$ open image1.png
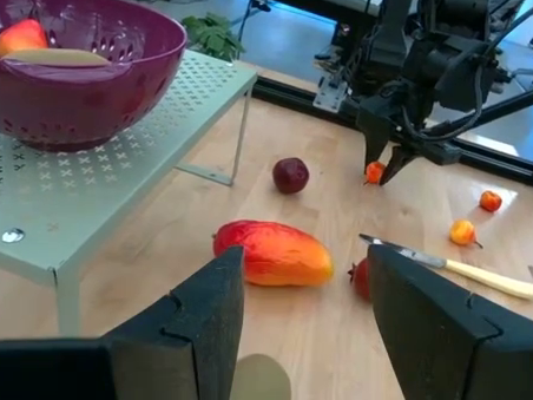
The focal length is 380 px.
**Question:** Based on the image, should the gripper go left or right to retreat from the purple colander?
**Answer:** right

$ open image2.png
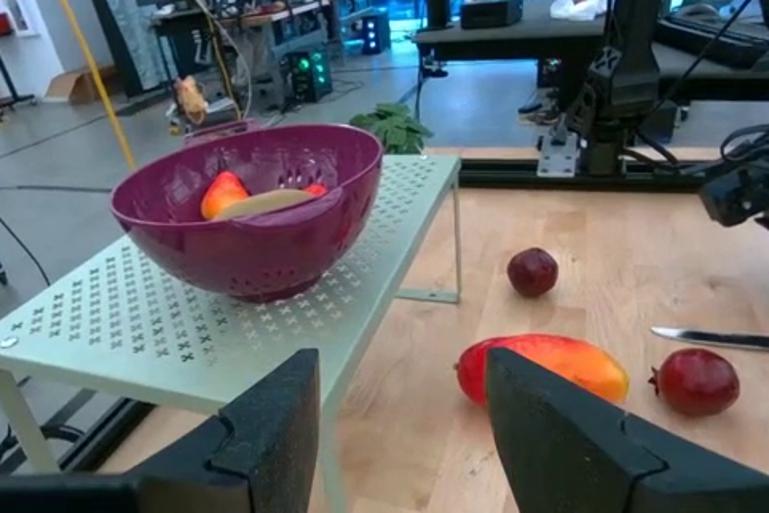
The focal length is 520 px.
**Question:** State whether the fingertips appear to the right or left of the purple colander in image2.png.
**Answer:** right

